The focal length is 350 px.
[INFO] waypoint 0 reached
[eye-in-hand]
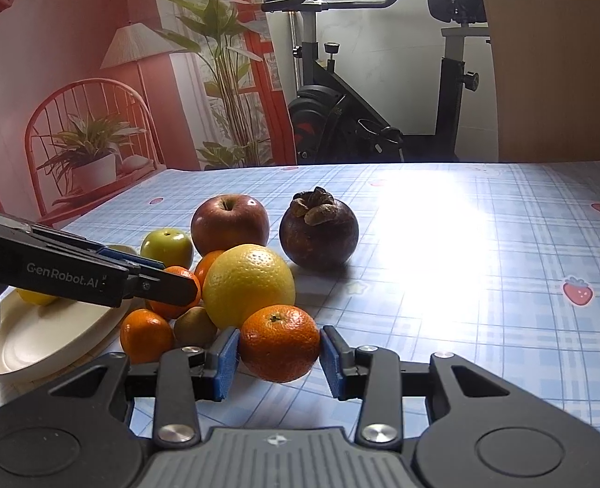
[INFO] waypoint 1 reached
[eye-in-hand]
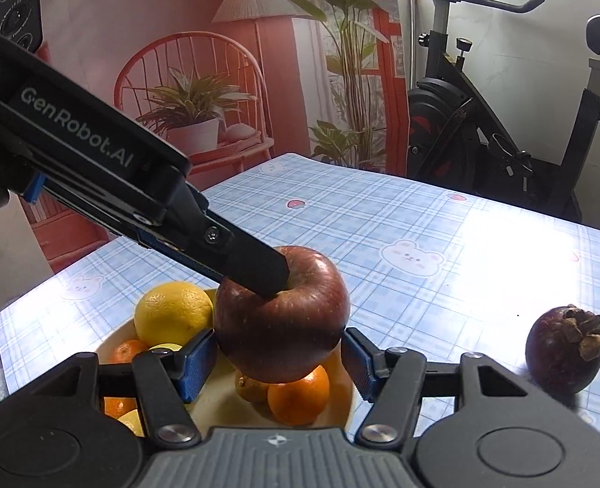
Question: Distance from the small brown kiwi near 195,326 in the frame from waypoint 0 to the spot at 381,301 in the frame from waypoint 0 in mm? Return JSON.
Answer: {"estimate_mm": 116}

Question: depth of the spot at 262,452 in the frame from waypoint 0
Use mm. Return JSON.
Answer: {"estimate_mm": 53}

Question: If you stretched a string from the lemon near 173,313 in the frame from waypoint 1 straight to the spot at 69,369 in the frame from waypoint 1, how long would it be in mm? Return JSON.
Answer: {"estimate_mm": 149}

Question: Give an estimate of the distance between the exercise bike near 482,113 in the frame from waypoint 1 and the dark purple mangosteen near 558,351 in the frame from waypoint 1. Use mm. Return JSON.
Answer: {"estimate_mm": 1021}

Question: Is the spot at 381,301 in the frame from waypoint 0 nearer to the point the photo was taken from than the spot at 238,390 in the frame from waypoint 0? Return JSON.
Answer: {"estimate": false}

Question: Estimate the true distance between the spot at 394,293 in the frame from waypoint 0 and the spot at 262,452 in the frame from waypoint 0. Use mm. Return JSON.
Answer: {"estimate_mm": 179}

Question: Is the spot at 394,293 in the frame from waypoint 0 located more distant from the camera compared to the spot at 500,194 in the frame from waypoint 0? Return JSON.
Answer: {"estimate": false}

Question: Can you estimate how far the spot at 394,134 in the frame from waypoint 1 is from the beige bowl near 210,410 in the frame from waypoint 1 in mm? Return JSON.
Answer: {"estimate_mm": 1127}

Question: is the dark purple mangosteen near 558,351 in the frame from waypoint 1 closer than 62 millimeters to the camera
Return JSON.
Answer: {"estimate": false}

